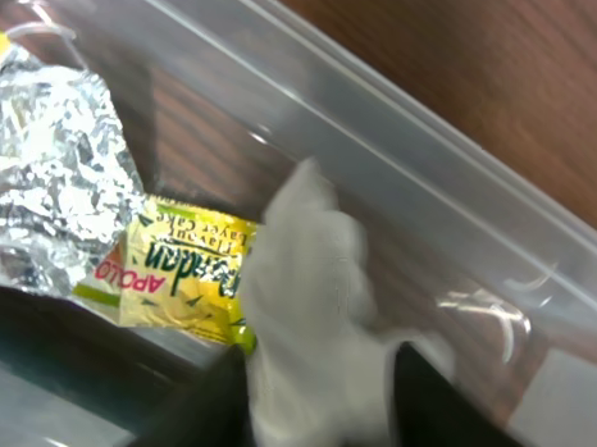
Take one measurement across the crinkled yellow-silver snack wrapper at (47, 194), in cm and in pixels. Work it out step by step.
True size ≈ 8.3 cm
Opposite edges: (44, 293), (53, 65)
Apparent size = sqrt((53 - 44)^2 + (293 - 65)^2) = 228 px
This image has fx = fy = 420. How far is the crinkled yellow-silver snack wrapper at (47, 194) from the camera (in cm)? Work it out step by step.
Depth = focal length * true size / apparent size = 420 * 8.3 / 228 = 15.3 cm
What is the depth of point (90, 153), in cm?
16.0
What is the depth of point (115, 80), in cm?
18.2
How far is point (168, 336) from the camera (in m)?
0.183
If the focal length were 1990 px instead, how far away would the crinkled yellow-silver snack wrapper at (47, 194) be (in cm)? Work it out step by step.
Depth = focal length * true size / apparent size = 1990 * 8.3 / 228 = 72.4 cm
